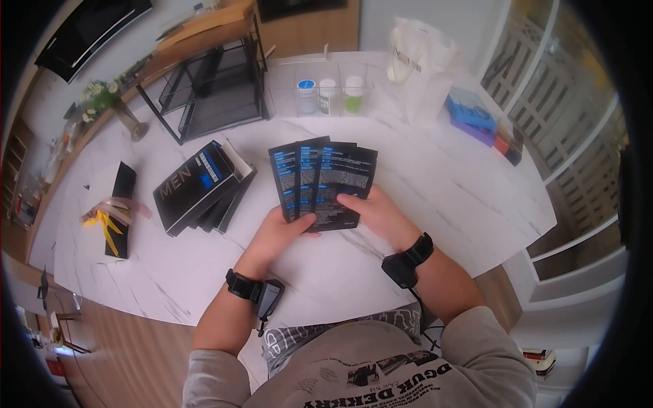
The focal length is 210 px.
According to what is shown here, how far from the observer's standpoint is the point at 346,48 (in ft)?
4.593

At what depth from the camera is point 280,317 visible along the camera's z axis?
1.146 ft

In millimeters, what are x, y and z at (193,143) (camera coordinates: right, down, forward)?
(-375, -168, 549)

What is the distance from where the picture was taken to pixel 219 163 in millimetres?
343

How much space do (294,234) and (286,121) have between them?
1.119ft

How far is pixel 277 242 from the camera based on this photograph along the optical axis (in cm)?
32.7

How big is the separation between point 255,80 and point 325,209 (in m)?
0.424

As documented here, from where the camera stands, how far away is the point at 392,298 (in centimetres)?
35.1

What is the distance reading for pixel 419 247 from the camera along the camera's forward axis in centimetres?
31.6

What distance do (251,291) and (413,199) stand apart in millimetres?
380

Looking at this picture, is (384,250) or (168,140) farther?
(168,140)

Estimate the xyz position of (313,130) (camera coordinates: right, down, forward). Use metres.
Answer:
(-0.006, -0.176, 0.525)

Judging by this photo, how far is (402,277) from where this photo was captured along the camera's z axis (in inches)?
12.43

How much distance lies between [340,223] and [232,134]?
0.402 meters

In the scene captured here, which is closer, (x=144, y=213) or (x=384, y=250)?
(x=384, y=250)

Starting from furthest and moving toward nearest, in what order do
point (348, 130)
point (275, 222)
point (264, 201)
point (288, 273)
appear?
point (348, 130), point (264, 201), point (288, 273), point (275, 222)

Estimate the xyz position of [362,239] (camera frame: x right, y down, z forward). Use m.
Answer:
(0.093, 0.080, 0.401)

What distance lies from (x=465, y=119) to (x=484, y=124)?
0.097 metres

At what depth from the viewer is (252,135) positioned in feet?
1.765

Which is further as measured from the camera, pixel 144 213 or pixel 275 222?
pixel 144 213

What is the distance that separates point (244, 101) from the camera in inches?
20.18

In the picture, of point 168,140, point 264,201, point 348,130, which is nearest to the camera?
point 264,201

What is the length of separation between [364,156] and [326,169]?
65 mm
